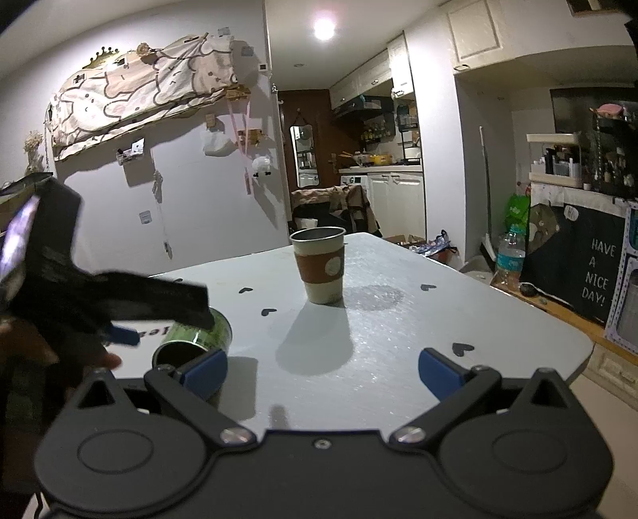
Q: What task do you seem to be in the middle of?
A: I seem to be handling items on a white table, perhaps picking up or moving a cup.
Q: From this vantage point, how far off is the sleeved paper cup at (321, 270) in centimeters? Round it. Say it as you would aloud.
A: Forty-two centimetres
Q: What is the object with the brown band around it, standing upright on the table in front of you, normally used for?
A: Holding hot drinks such as coffee.
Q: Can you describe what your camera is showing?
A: A black gripper faces a white table with dark heart shapes, where a paper cup stands upright and a green cylindrical container lies on its side, with a kitchen behind and a black sign to the right.
